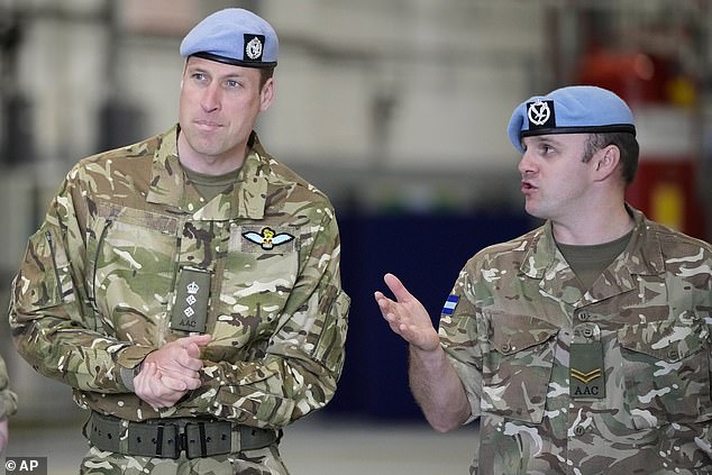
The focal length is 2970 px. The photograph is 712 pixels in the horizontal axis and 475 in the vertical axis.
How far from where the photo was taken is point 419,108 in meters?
22.4

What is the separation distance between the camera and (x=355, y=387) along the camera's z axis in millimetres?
19750

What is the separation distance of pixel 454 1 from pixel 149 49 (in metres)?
3.39

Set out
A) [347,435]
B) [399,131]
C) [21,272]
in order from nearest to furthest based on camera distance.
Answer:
[21,272] → [347,435] → [399,131]

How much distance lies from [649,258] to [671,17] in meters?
14.9

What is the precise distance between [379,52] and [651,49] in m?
3.92

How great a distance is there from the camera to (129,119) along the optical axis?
1814 cm

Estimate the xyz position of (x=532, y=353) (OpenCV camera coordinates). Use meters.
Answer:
(0.40, 0.26, 6.67)

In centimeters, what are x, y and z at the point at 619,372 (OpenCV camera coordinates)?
(58, 30, 657)

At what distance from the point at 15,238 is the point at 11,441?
1553 millimetres

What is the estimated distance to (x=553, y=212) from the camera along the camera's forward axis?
676cm

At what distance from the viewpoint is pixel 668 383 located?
6555mm

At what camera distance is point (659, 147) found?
711 inches

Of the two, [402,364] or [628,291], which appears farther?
[402,364]

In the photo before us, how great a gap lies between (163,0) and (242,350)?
45.2 ft

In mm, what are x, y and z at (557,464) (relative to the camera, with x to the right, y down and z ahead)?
(444, 500, 6535)

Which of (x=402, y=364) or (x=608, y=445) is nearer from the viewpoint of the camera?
(x=608, y=445)

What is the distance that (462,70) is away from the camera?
74.5ft

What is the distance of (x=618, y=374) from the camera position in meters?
6.56

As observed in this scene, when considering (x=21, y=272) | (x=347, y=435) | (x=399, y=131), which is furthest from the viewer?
(x=399, y=131)

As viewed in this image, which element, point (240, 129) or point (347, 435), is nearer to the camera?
point (240, 129)

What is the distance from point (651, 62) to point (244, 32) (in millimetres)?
11901

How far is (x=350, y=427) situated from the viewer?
63.6ft
